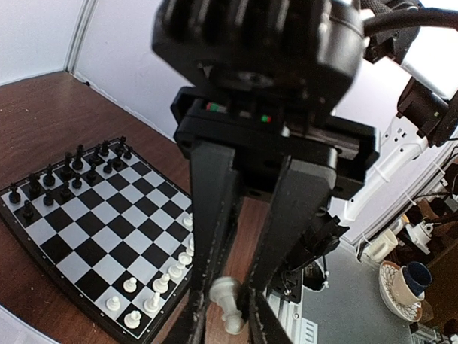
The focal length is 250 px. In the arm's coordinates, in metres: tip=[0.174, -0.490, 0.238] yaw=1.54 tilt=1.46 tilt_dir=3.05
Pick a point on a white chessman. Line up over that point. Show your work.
White chessman: at (224, 289)
Spot straight below the gripper: (225, 304)
Gap right in the image ~ -0.002 m
Gap up in the image ~ 0.006 m
Image right, in the arm's axes = (cos(yaw), sin(yaw)) = (cos(1.54), sin(1.54)) = (0.031, 1.000)
Image up, in the arm's axes = (-sin(yaw), cos(yaw)) = (-1.000, 0.031)
Move = gap right * image right + gap up * image up = -0.002 * (0.031, 1.000) + 0.006 * (-1.000, 0.031) = (-0.006, -0.002) m
Goal = tip + move = (0.174, -0.490) + (-0.006, -0.002) = (0.168, -0.492) m
Length of the move = sqrt((-0.006)**2 + (-0.002)**2) = 0.006 m
Lined up before moving (within 0.02 m)? 0.006 < 0.02, so yes
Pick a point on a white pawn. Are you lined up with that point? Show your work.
White pawn: at (129, 284)
Spot straight below the gripper: (225, 304)
Gap right in the image ~ -0.028 m
Gap up in the image ~ 0.104 m
Image right, in the arm's axes = (cos(yaw), sin(yaw)) = (cos(1.54), sin(1.54)) = (0.031, 1.000)
Image up, in the arm's axes = (-sin(yaw), cos(yaw)) = (-1.000, 0.031)
Move = gap right * image right + gap up * image up = -0.028 * (0.031, 1.000) + 0.104 * (-1.000, 0.031) = (-0.105, -0.025) m
Goal = tip + move = (0.174, -0.490) + (-0.105, -0.025) = (0.069, -0.515) m
Length of the move = sqrt((-0.105)**2 + (-0.025)**2) = 0.108 m
Lined up (within 0.02 m)? 0.108 >= 0.02, so no
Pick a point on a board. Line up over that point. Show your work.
Board: at (117, 231)
Spot straight below the gripper: (225, 304)
Gap right in the image ~ -0.067 m
Gap up in the image ~ 0.176 m
Image right, in the arm's axes = (cos(yaw), sin(yaw)) = (cos(1.54), sin(1.54)) = (0.031, 1.000)
Image up, in the arm's axes = (-sin(yaw), cos(yaw)) = (-1.000, 0.031)
Move = gap right * image right + gap up * image up = -0.067 * (0.031, 1.000) + 0.176 * (-1.000, 0.031) = (-0.178, -0.062) m
Goal = tip + move = (0.174, -0.490) + (-0.178, -0.062) = (-0.004, -0.552) m
Length of the move = sqrt((-0.178)**2 + (-0.062)**2) = 0.188 m
Lined up before moving (within 0.02 m)? 0.188 >= 0.02, so no
